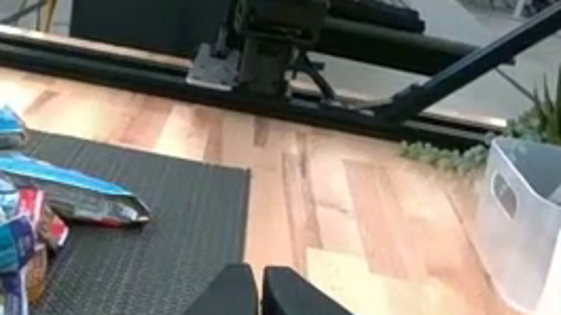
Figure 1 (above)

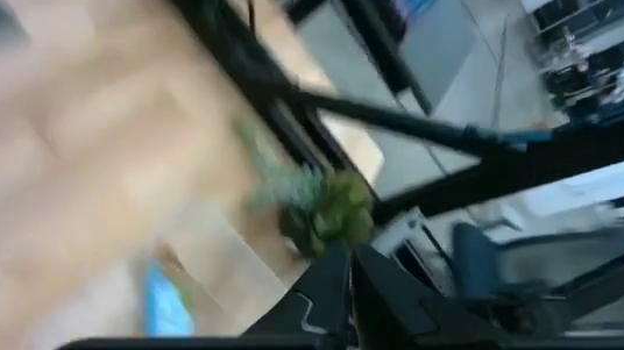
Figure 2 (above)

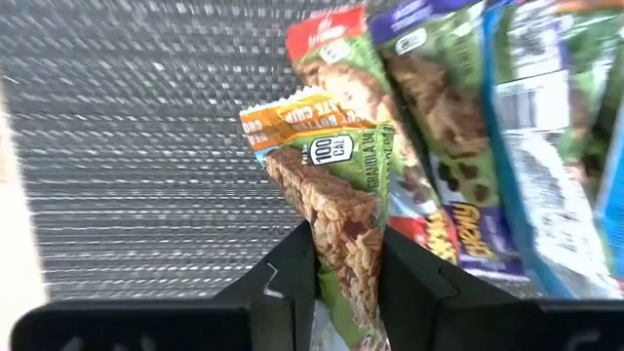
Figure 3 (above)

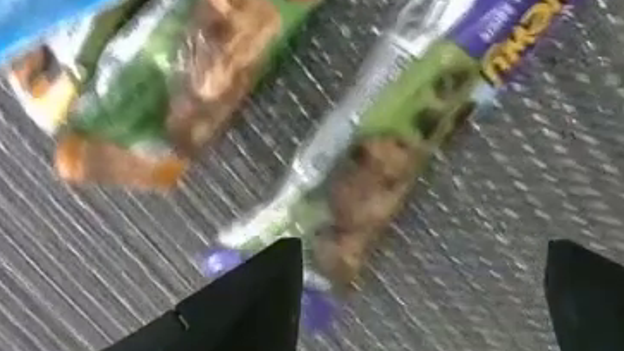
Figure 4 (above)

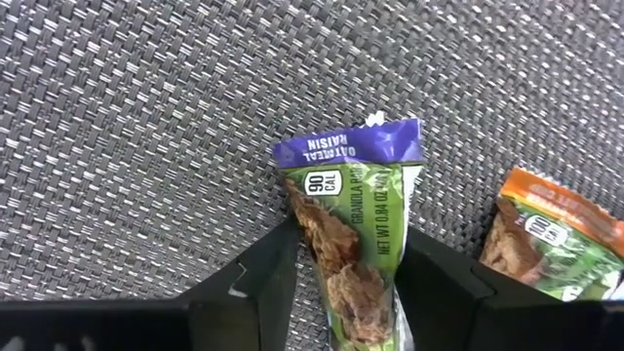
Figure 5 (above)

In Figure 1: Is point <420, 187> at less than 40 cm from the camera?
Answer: no
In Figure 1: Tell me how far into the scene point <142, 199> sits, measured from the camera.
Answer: approx. 59.1 cm
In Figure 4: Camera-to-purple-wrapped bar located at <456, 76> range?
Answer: approx. 11.9 cm
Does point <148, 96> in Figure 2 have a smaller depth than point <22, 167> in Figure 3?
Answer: no
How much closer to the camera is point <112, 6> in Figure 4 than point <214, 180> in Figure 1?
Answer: 52.5 cm
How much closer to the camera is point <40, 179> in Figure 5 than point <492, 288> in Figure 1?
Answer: 51.4 cm
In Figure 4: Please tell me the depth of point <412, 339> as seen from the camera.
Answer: approx. 17.0 cm
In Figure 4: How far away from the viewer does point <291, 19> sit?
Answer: approx. 12.9 cm
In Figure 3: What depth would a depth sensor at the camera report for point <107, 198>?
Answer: approx. 14.2 cm
